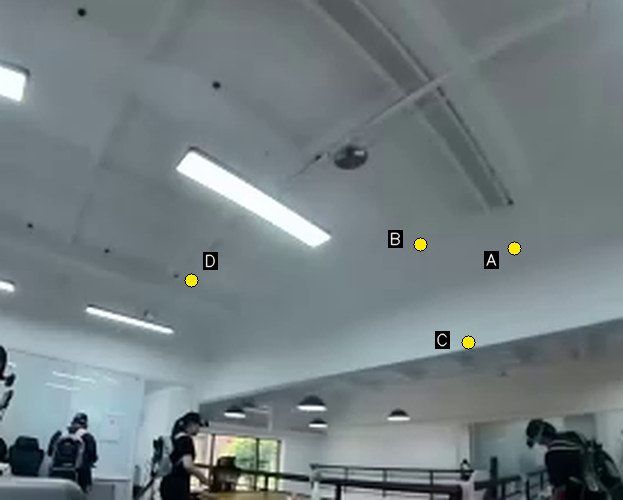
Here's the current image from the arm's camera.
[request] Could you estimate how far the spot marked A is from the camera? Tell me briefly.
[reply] Looks like 2.89 meters.
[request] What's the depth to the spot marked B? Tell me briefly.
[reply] Somewhere near 3.66 meters.
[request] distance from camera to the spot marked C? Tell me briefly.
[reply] It's 2.78 meters away.
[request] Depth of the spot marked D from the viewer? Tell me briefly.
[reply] The depth is 5.11 meters.
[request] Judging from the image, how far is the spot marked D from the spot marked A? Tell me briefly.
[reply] roughly 4.25 meters
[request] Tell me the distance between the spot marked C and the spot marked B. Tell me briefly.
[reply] Approximately 1.23 meters.
